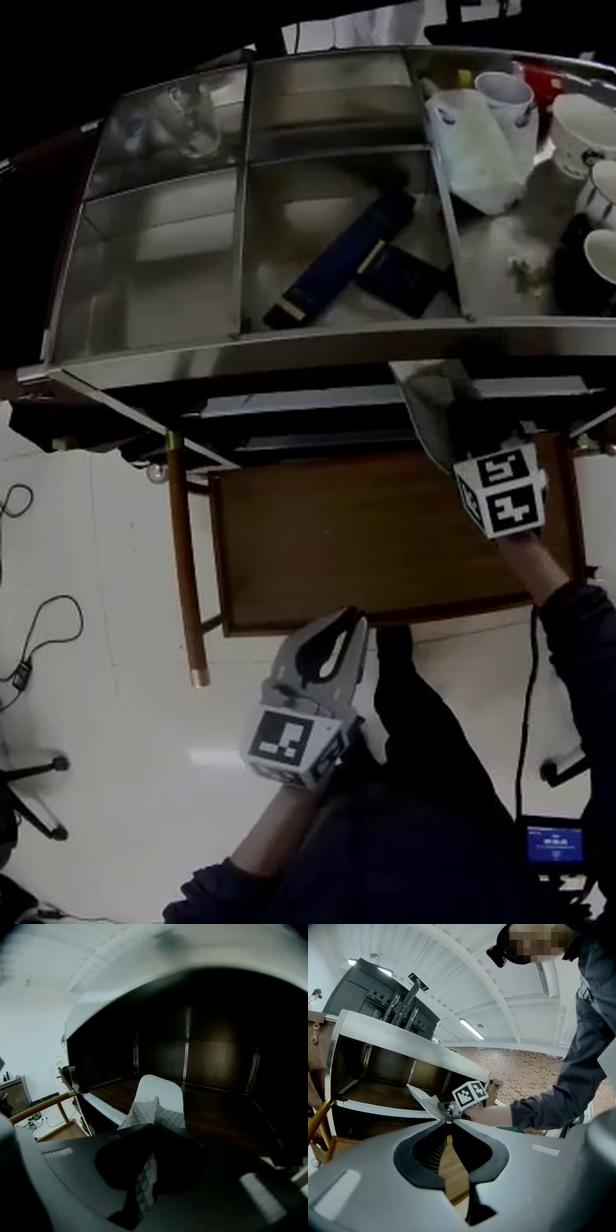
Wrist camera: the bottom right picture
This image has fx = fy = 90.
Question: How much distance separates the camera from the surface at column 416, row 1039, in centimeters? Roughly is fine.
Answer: 26 cm

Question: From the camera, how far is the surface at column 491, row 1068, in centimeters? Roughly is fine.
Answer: 358 cm

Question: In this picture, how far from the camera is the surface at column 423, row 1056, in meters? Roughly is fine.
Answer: 0.29 m

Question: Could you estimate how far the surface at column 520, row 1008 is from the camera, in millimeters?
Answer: 1714 mm

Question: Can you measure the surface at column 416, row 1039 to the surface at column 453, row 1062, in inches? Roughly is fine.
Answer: 7 in

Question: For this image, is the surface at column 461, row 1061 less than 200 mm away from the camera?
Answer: no

